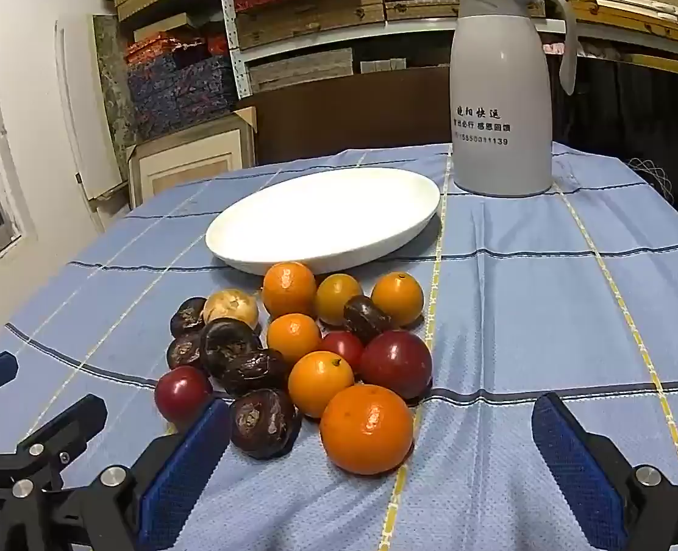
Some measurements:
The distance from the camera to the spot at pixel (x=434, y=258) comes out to 338 mm.
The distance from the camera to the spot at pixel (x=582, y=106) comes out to 968 mm.
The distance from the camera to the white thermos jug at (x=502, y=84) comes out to 368 mm.
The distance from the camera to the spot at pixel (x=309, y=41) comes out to 1123 mm.
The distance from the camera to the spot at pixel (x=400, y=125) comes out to 1177 mm.
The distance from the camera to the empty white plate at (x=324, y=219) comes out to 440 mm.
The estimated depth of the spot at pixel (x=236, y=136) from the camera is 1274 mm.
